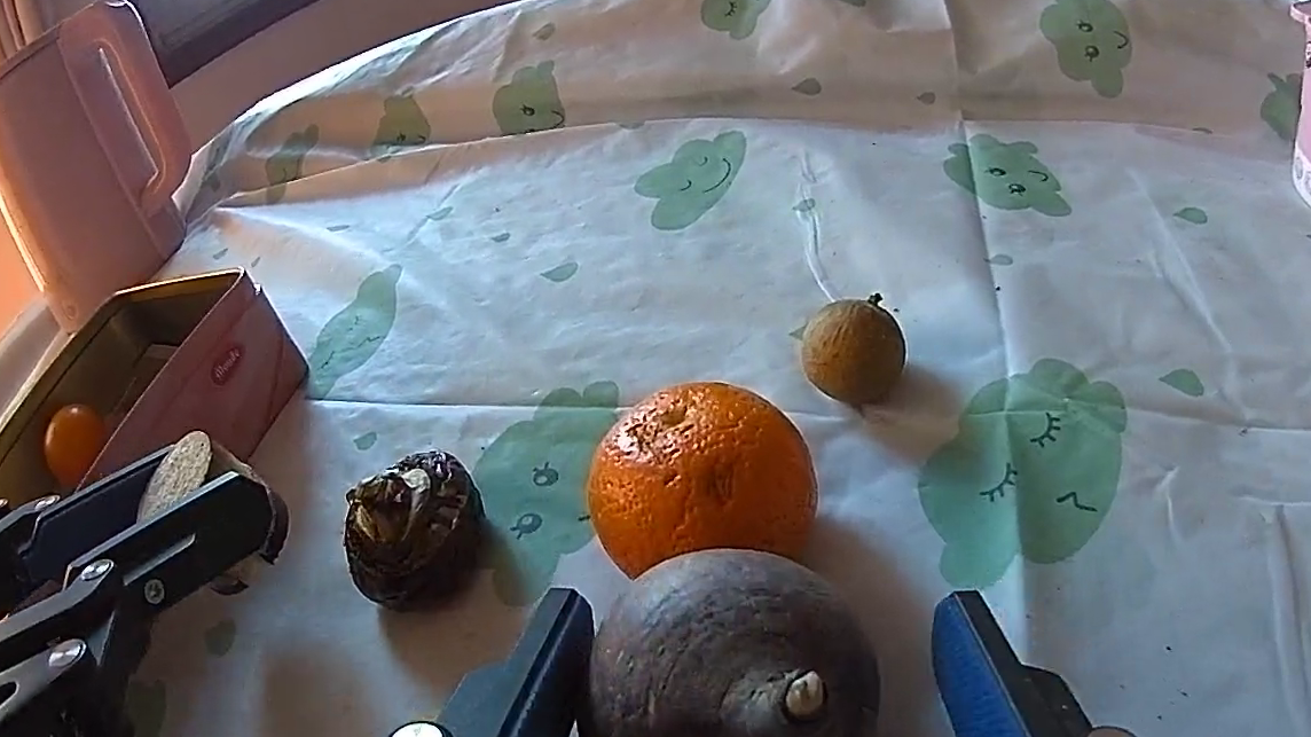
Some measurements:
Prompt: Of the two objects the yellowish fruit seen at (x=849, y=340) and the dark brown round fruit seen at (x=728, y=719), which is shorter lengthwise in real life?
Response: yellowish fruit

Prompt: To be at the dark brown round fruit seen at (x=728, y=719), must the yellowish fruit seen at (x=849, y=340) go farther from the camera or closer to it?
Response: closer

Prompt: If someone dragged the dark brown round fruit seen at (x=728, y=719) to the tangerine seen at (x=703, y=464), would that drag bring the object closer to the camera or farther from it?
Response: farther

